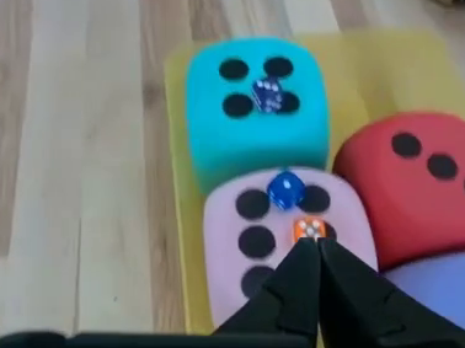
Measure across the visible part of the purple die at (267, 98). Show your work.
Real span ~ 1.8 cm
Endpoints: (267, 78), (267, 112)
Span in pixels = 112 - 78 = 34 px
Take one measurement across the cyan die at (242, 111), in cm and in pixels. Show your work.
Real span ~ 7.7 cm
Endpoints: (189, 123), (325, 95)
Span in pixels = sqrt((325 - 189)**2 + (123 - 95)**2) = 139 px
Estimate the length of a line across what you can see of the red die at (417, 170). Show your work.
Real span ~ 7.7 cm
Endpoints: (396, 116), (450, 250)
Span in pixels = sqrt((450 - 396)**2 + (250 - 116)**2) = 144 px
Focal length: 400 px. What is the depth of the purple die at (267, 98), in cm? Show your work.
Depth = focal length * real span / span in pixels = 400 * 1.8 / 34 = 21.2 cm
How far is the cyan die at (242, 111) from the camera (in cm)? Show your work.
Depth = focal length * real span / span in pixels = 400 * 7.7 / 139 = 22.2 cm
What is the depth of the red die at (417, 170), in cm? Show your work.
Depth = focal length * real span / span in pixels = 400 * 7.7 / 144 = 21.4 cm
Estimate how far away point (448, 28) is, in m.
0.376
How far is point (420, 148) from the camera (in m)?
0.216
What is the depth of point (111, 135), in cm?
29.8
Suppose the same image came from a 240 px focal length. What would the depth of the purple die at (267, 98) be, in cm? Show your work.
Depth = focal length * real span / span in pixels = 240 * 1.8 / 34 = 12.7 cm
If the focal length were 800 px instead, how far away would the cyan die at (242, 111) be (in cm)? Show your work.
Depth = focal length * real span / span in pixels = 800 * 7.7 / 139 = 44.3 cm
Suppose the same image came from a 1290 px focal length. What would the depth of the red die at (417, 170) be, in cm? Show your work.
Depth = focal length * real span / span in pixels = 1290 * 7.7 / 144 = 69.0 cm
